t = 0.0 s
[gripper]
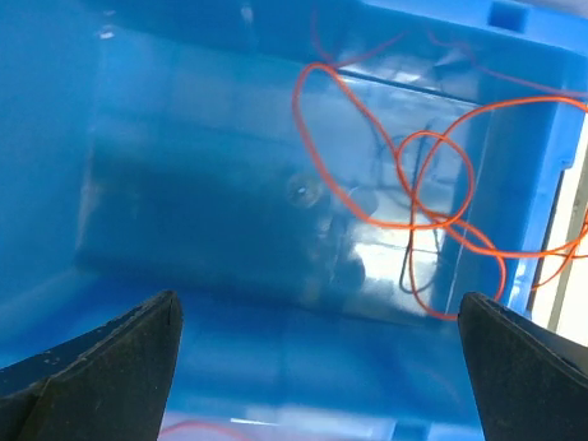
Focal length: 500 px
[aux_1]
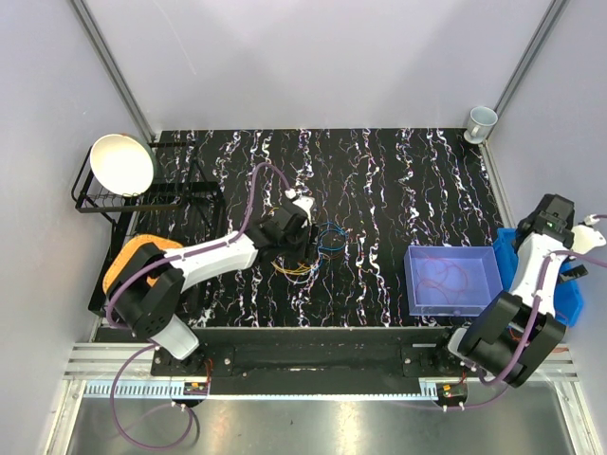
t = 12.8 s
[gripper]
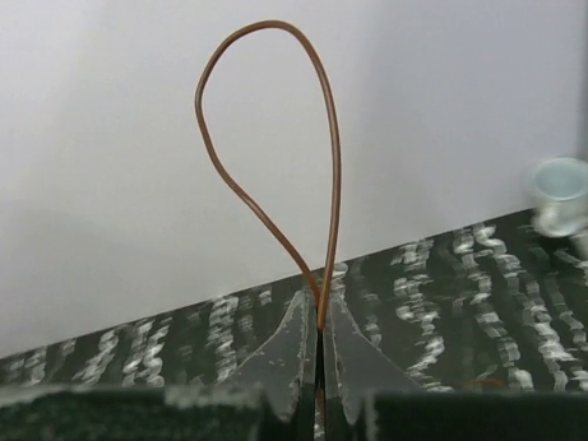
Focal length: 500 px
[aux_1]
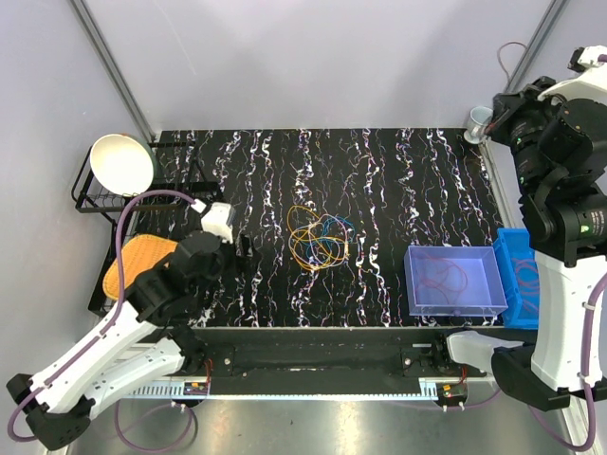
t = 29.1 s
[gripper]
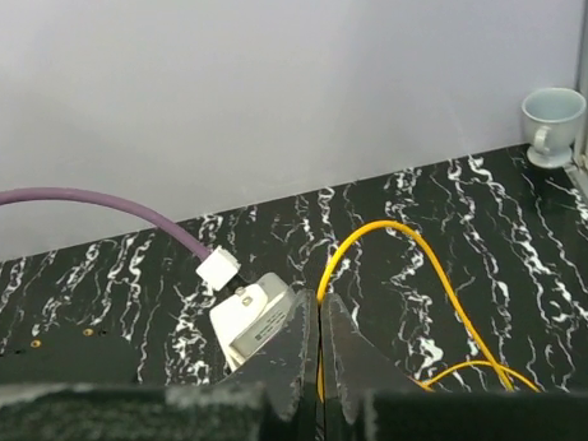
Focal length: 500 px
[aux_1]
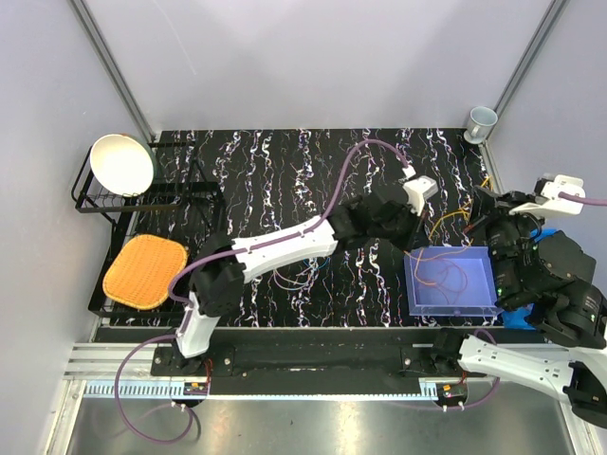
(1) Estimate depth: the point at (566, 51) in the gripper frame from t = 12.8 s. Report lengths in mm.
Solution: 615
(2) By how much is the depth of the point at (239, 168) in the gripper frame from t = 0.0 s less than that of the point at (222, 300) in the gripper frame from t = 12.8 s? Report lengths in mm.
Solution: 649
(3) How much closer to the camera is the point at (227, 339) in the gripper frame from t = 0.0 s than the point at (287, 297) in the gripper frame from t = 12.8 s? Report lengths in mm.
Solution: 651
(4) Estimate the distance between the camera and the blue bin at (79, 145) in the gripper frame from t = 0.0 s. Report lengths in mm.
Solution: 250
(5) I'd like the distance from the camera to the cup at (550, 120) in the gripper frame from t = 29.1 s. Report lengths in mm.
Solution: 685
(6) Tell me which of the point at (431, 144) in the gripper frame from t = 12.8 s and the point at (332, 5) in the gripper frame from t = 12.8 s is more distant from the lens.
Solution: point at (431, 144) in the gripper frame from t = 12.8 s
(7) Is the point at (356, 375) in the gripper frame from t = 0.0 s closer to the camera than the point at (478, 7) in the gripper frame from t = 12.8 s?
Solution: Yes
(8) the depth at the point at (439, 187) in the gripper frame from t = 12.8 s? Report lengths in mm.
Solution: 768
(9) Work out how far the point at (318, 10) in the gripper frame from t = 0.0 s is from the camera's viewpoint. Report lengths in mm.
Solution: 170
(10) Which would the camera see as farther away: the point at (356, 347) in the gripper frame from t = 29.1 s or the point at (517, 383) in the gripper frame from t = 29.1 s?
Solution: point at (517, 383) in the gripper frame from t = 29.1 s
